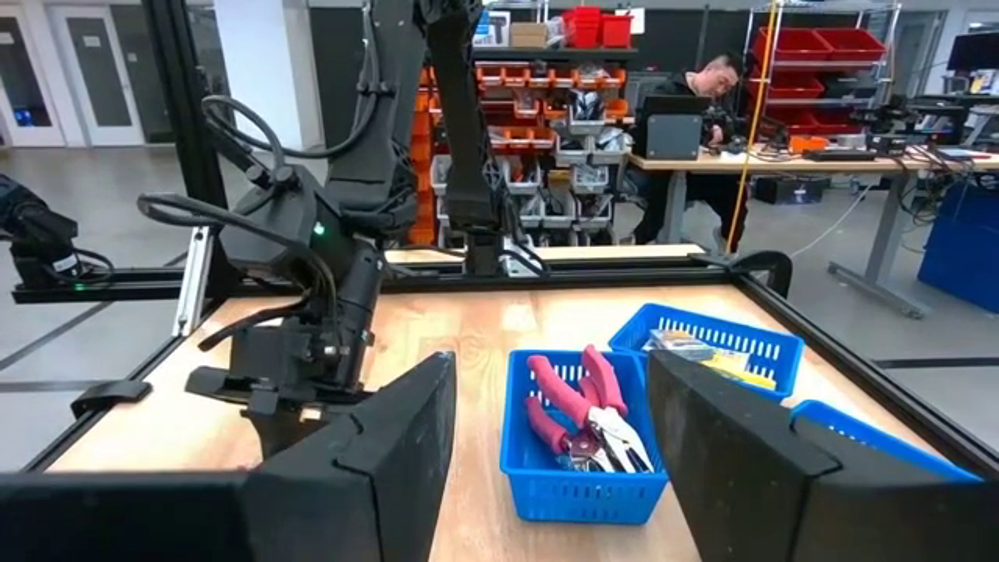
For the jaws to reach the pliers at column 595, row 408, they need to travel 5.4 centimetres to the right, 16.1 centimetres down and 22.0 centimetres forward.
